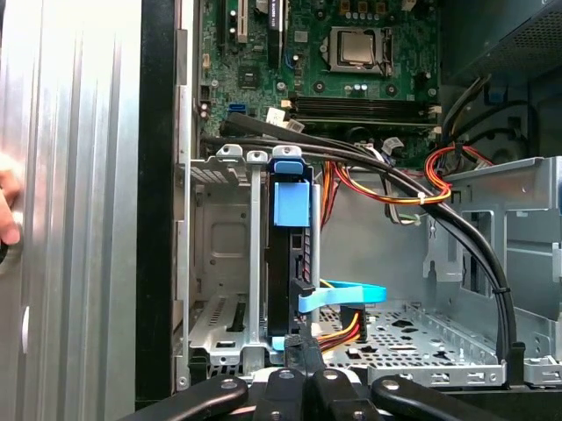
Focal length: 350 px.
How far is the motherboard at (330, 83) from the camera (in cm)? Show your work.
True size ≈ 24.3 cm
Edge pixels: (201, 83), (438, 83)
Apparent size = 438 - 201 = 237 px
Distance = focal length × true size / apparent size = 350 × 24.3 / 237 = 35.9 cm
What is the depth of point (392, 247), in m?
0.372
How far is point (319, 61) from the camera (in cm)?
35.0
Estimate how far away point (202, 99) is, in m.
0.335
